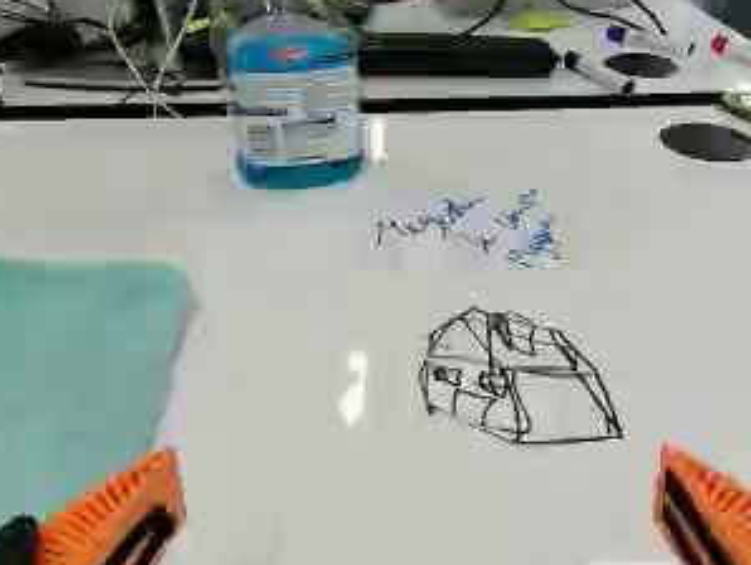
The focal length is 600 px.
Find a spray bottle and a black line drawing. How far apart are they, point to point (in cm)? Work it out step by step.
Spray bottle: pixel (293, 84), depth ≈ 46.1 cm
Black line drawing: pixel (520, 382), depth ≈ 33.8 cm
Difference across the image ≈ 26.5 cm
Depth difference = 46.1 - 33.8 = 12.3 cm
Total distance = sqrt(difference across the image^2 + depth difference^2) = sqrt(26.5^2 + 12.3^2) = 29.2 cm
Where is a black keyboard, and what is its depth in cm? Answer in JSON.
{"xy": [464, 54], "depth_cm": 70.8}
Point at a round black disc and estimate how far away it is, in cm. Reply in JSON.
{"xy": [709, 142], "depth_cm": 58.4}
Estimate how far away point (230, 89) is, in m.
0.466
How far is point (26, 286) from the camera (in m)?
0.372
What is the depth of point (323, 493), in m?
0.279
